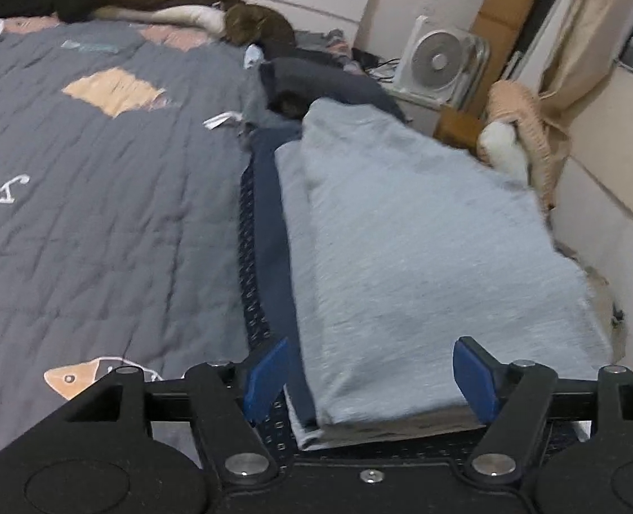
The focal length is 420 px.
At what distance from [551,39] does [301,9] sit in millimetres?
947

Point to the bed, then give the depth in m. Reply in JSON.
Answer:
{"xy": [51, 219], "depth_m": 0.391}

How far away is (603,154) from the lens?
3.439 feet

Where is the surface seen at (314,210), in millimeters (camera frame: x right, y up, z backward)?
(-2, 33, -301)

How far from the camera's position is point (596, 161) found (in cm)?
107.5

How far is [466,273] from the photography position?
290 mm

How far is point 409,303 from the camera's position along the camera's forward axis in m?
0.27

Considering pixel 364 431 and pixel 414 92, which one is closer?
pixel 364 431

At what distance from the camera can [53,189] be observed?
0.43 metres

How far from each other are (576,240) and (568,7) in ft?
2.52

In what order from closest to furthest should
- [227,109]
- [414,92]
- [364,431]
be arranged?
[364,431]
[227,109]
[414,92]

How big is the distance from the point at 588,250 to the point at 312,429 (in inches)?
47.53

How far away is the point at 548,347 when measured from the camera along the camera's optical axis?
27.0 centimetres

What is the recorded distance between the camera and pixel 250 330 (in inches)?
13.82

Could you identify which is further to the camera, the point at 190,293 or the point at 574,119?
the point at 574,119

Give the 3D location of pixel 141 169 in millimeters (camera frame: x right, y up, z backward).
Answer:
(-230, 111, -510)

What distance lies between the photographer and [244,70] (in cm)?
95.3

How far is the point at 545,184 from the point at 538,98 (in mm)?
316
